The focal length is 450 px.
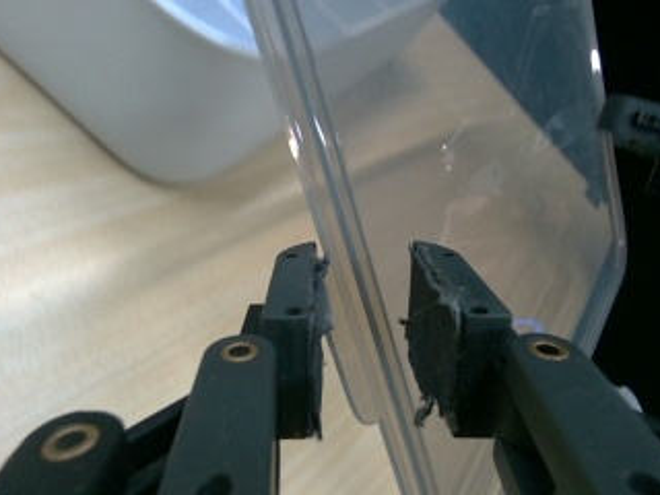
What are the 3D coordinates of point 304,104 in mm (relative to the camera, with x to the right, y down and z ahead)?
(-5, -28, 86)

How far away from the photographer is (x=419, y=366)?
90mm

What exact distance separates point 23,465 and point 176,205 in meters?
0.144

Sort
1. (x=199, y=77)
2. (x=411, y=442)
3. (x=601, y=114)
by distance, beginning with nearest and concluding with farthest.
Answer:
1. (x=411, y=442)
2. (x=199, y=77)
3. (x=601, y=114)

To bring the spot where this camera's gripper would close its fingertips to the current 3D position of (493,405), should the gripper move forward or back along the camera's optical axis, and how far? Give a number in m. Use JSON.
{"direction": "back", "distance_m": 0.039}

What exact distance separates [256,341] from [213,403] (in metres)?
0.015

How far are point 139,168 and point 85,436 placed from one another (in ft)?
0.478

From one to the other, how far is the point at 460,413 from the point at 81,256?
135 millimetres

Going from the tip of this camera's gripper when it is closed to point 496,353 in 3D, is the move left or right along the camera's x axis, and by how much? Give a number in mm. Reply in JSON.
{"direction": "right", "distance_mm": 17}

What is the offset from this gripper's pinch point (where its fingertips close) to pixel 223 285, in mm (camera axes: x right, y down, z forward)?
(-52, 8, 65)

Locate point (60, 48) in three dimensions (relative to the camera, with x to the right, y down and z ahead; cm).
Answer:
(-9.4, -6.9, 15.5)

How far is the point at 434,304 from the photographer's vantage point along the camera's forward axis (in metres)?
0.081

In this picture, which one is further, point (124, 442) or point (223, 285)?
point (223, 285)

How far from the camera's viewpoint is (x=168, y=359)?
0.497ft

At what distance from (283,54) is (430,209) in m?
0.098

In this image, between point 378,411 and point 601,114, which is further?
point 601,114

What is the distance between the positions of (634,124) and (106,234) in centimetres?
33.1

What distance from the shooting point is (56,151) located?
0.552 ft

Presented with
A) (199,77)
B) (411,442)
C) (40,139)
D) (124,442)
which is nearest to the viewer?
(124,442)

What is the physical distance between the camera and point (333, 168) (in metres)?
0.089

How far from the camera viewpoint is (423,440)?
0.094 metres

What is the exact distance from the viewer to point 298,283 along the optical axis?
85 millimetres

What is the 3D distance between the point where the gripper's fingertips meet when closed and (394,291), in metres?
0.021

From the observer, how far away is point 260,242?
0.200m

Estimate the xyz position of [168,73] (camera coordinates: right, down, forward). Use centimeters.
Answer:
(-5.2, -5.6, 14.4)

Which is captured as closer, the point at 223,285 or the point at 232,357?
the point at 232,357

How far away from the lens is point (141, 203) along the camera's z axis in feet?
0.580
